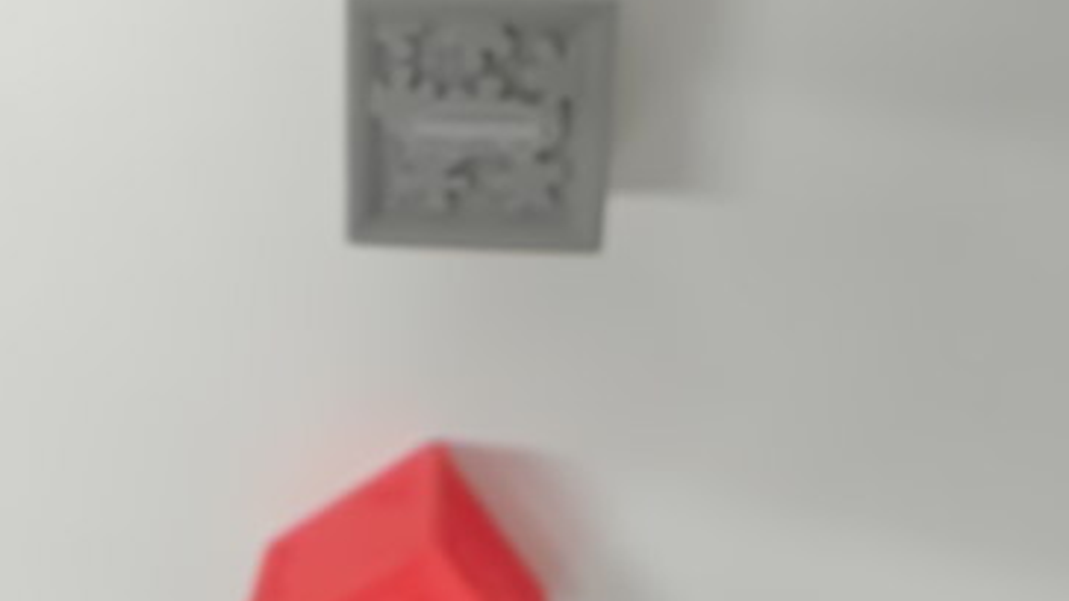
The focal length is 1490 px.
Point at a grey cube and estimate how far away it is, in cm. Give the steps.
Pixel: (481, 66)
Opposite edges: (350, 100), (609, 112)
Span in pixels = sqrt((609 - 350)**2 + (112 - 100)**2) = 259 px
True span ~ 5.3 cm
Depth = focal length * true span / span in pixels = 1490 * 5.3 / 259 = 30.5 cm
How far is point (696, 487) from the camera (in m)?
0.385
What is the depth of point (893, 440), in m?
0.381
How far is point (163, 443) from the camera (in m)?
0.383
